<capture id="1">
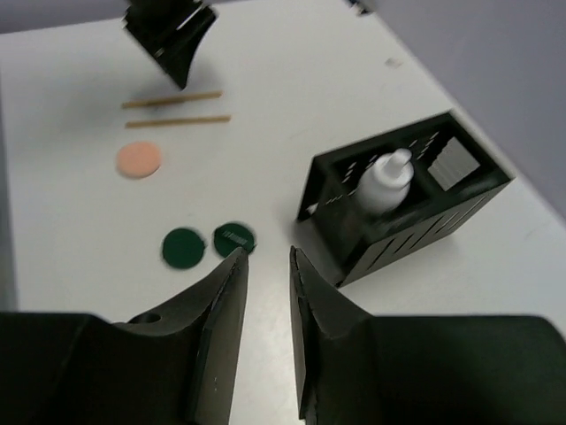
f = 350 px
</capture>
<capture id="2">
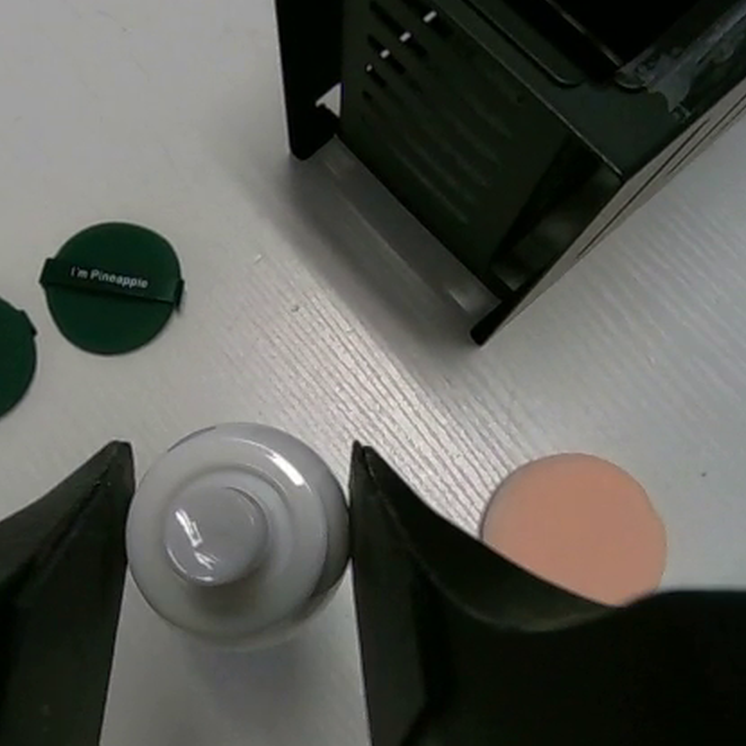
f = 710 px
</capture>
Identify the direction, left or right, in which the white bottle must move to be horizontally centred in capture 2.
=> right
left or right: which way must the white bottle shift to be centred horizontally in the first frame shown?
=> left
